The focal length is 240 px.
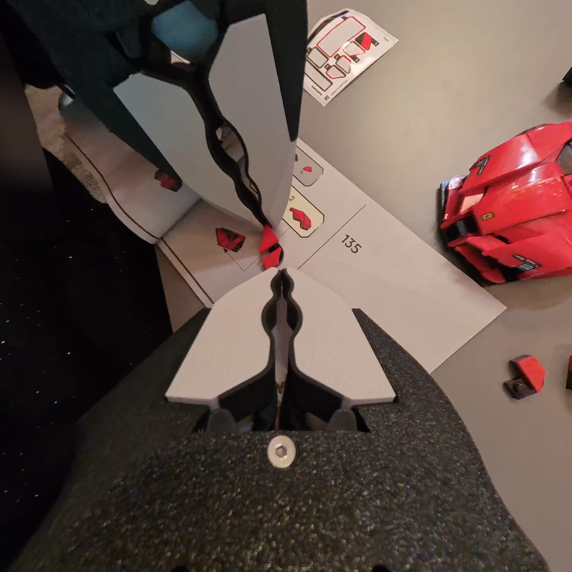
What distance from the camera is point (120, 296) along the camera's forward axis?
0.179m

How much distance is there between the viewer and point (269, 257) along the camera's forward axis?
15.5cm

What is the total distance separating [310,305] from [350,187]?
9.8cm

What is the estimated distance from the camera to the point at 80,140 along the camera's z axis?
0.209m

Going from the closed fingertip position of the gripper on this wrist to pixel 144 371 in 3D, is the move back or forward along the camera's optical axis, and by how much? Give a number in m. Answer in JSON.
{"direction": "back", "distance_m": 0.074}

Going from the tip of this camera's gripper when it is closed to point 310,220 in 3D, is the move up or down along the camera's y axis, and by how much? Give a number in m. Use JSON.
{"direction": "up", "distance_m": 0.035}

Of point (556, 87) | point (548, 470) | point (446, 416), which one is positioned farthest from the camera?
point (556, 87)

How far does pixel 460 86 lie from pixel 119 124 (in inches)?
7.68

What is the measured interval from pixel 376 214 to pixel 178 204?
133mm

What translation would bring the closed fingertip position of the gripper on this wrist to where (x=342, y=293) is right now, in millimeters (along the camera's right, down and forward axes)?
(36, 13, 2)

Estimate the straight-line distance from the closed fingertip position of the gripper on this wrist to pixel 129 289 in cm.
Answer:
12.3

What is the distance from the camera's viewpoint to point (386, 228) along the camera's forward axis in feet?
0.482

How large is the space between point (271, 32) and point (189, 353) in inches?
4.40

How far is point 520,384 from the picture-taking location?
4.56 inches

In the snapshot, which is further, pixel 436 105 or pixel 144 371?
pixel 436 105

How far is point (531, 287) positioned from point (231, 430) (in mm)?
160

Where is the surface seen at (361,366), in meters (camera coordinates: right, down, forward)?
(0.023, 0.025, 0.073)

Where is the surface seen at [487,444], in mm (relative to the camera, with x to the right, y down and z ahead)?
(99, 78, 118)

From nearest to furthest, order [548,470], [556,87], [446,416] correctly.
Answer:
[446,416] → [548,470] → [556,87]

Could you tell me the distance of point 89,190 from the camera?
206 millimetres

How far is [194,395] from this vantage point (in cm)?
6.4

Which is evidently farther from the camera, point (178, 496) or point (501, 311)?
point (501, 311)

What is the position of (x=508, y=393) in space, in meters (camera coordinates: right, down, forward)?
(0.111, 0.054, 0.120)

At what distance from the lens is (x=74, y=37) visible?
0.080 m

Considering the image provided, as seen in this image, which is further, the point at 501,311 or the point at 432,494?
the point at 501,311

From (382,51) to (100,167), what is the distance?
0.229m

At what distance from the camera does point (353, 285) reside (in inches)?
5.74
